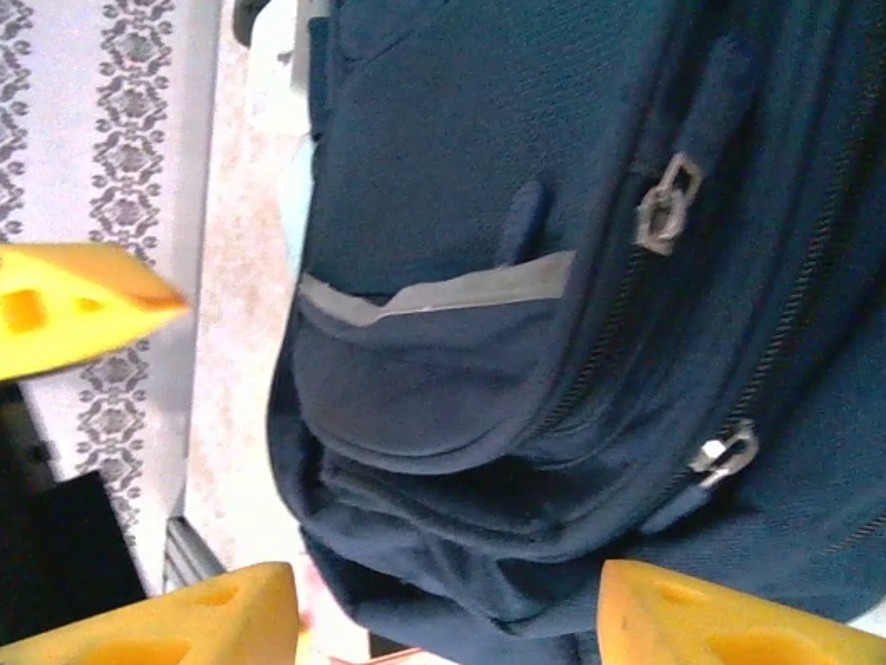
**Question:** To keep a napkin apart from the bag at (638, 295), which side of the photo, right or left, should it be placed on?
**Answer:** Left

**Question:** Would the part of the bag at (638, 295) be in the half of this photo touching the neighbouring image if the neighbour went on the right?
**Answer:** Yes

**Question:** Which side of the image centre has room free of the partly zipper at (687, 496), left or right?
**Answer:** Left

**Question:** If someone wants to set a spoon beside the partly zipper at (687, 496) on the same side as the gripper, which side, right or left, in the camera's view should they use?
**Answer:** Left

